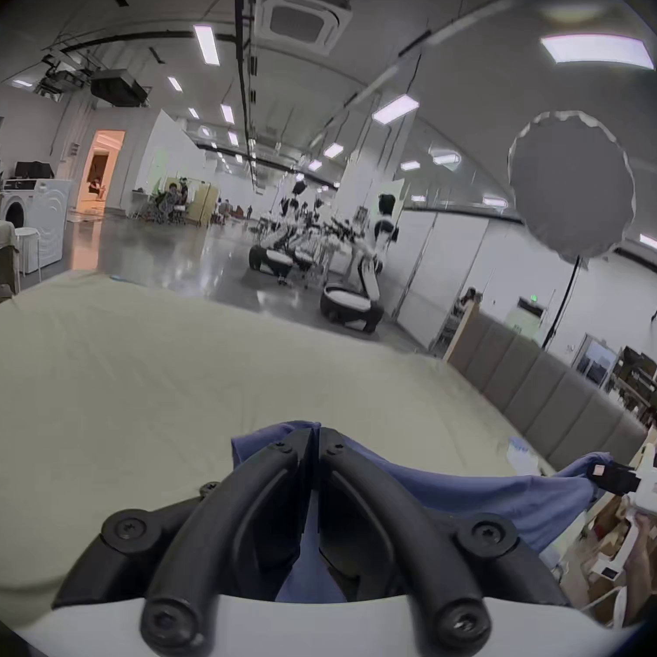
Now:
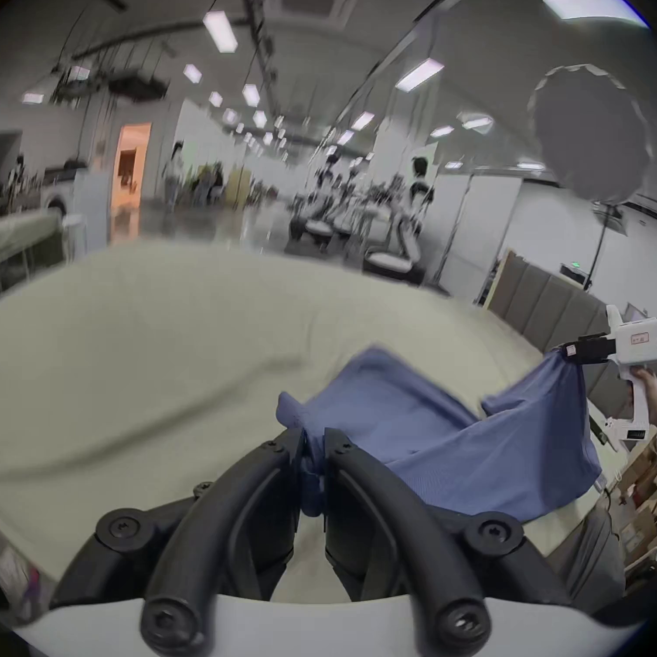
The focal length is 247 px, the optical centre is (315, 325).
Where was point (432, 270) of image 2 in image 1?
[390, 308]
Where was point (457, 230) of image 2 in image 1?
[419, 267]
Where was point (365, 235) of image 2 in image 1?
[326, 266]
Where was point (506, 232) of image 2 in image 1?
[469, 271]
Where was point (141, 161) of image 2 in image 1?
[110, 168]
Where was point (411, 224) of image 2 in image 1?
[373, 264]
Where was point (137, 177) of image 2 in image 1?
[105, 183]
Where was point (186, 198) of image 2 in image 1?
[150, 212]
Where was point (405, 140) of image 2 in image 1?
[373, 172]
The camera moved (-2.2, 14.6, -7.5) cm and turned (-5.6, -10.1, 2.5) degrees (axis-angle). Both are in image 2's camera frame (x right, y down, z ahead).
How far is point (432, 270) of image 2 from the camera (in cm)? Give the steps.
In image 1: (390, 308)
Lens distortion: too large to triangulate
Depth ≈ 366.1 cm
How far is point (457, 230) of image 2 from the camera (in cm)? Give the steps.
In image 1: (419, 267)
Lens distortion: too large to triangulate
Depth ≈ 307.3 cm
